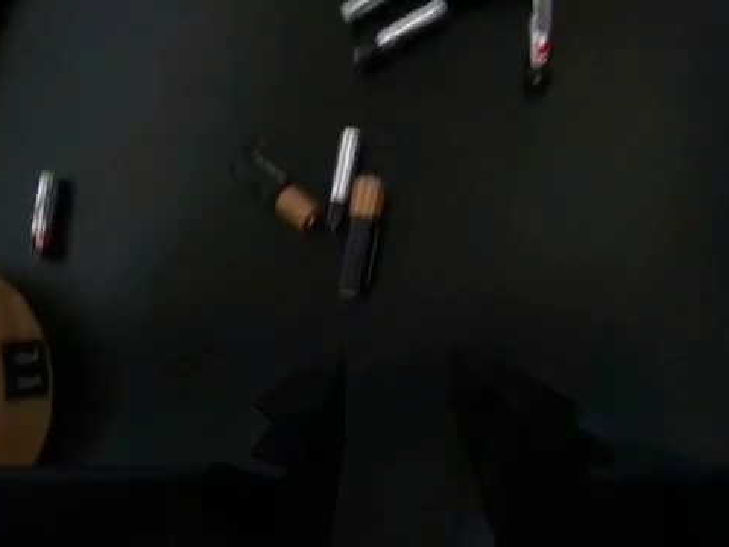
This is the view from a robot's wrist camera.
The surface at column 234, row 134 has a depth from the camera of 237 millimetres.
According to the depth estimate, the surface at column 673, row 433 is 180 millimetres from the camera.
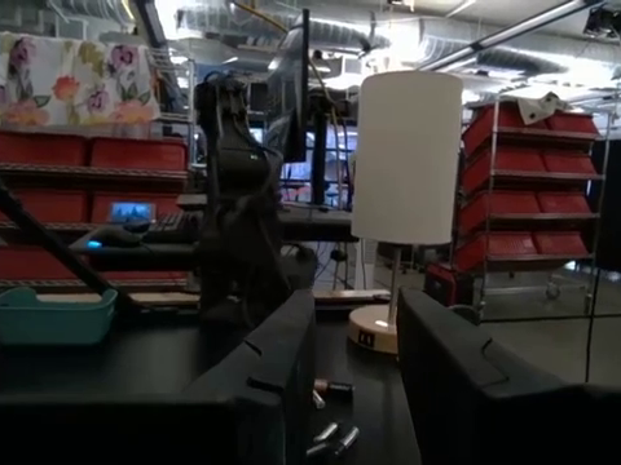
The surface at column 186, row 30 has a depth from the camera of 4545 millimetres.
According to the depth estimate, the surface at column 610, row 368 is 2417 millimetres from the camera.
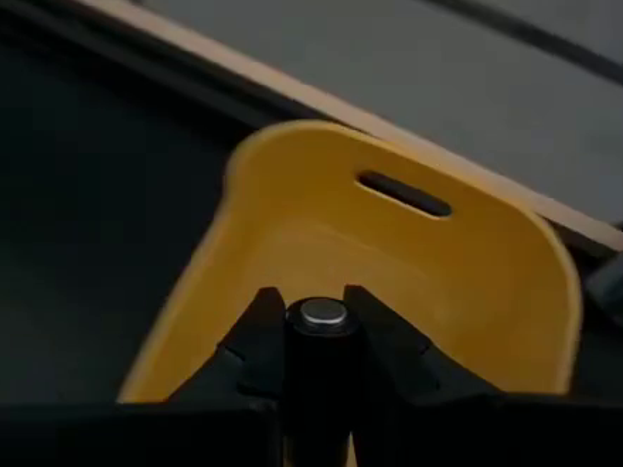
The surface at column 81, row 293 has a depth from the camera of 172 millimetres.
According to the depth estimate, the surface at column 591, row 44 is 1113 millimetres from the camera.
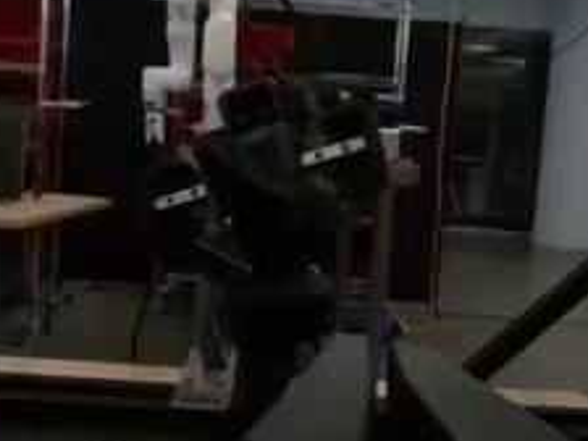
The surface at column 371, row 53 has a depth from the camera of 4554 millimetres.
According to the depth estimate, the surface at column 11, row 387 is 801 millimetres from the camera.
